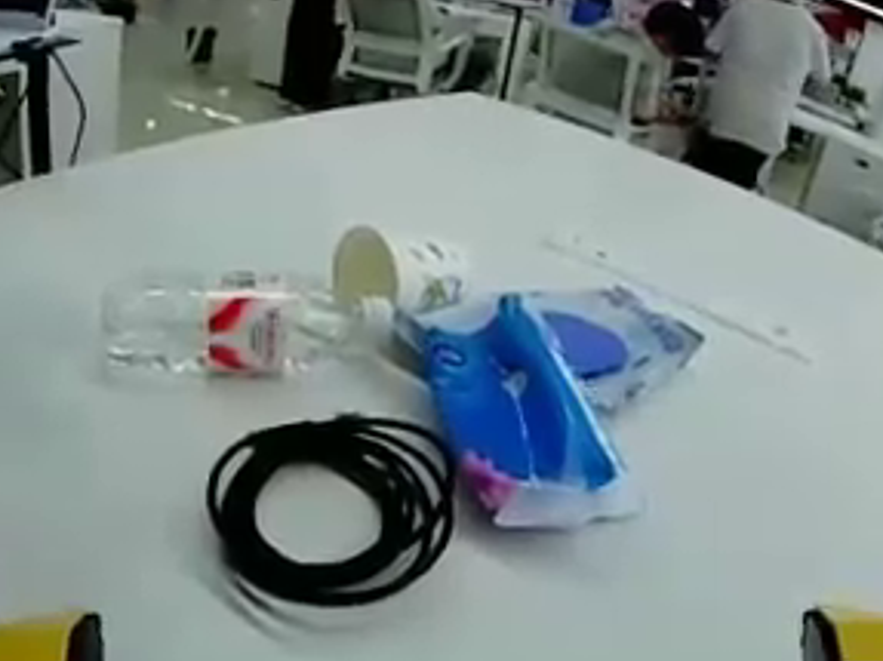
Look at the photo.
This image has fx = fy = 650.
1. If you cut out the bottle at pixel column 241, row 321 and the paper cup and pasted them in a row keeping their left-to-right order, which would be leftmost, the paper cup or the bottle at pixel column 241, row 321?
The bottle.
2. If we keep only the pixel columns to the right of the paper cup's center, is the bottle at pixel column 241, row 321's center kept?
No.
